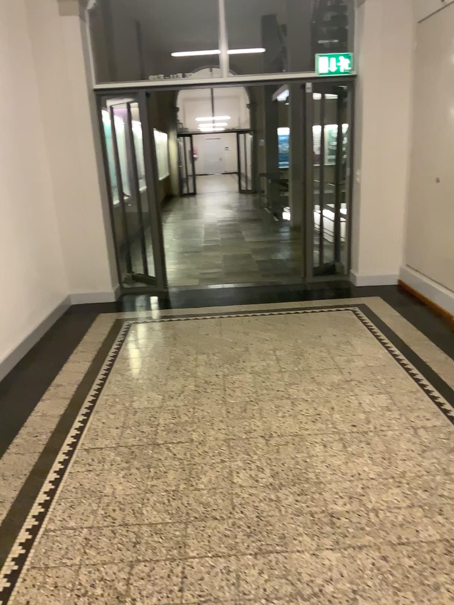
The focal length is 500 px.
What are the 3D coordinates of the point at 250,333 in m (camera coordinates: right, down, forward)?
(0.21, 0.31, 4.23)

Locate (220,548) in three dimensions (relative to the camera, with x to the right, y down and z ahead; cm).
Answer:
(-2, 98, 195)

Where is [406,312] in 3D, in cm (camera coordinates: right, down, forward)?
(163, 15, 454)

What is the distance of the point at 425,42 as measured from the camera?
177 inches

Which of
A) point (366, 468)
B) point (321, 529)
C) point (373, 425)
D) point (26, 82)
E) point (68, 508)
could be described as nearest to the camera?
point (321, 529)

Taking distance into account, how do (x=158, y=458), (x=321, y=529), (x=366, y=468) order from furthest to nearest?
(x=158, y=458)
(x=366, y=468)
(x=321, y=529)

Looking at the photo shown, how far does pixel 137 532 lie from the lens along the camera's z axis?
2.06m

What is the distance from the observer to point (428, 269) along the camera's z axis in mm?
4648

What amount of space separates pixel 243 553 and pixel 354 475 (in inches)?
27.4

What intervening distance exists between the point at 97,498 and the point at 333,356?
201 centimetres

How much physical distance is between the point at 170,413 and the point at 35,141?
3028 millimetres

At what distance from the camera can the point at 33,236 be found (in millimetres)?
4438

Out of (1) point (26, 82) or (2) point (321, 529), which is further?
(1) point (26, 82)

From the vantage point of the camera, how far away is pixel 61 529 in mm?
2109

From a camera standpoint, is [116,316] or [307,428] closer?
[307,428]

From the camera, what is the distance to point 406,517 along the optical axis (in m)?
2.07

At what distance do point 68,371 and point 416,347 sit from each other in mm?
2569

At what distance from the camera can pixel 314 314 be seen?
4.62 meters

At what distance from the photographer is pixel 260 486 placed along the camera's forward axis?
90.6 inches

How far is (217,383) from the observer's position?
11.0ft

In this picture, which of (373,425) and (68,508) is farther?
(373,425)

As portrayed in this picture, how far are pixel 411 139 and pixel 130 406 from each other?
376cm

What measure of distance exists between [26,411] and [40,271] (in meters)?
1.79
